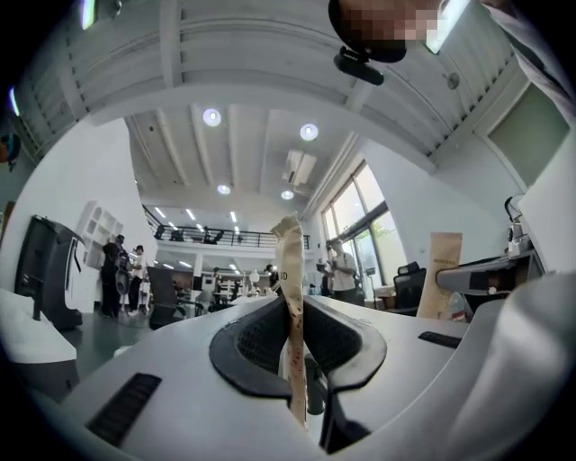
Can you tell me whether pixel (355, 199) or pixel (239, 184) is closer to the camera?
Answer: pixel (355, 199)
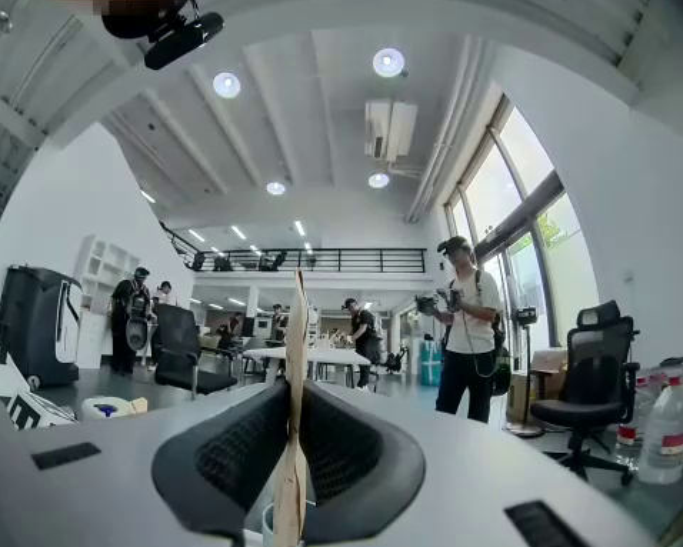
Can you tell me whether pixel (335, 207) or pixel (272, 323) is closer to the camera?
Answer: pixel (272, 323)
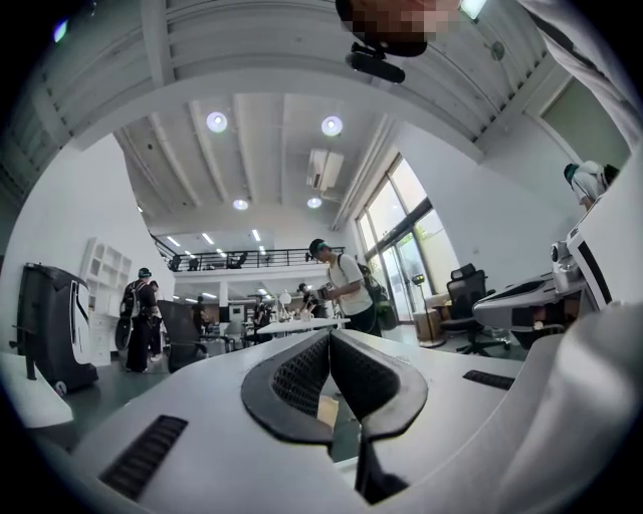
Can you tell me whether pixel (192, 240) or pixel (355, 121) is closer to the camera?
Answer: pixel (355, 121)
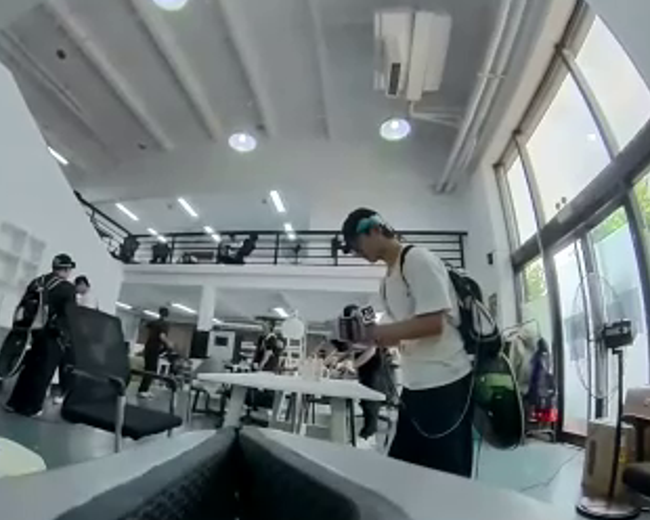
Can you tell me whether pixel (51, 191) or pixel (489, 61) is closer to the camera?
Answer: pixel (51, 191)
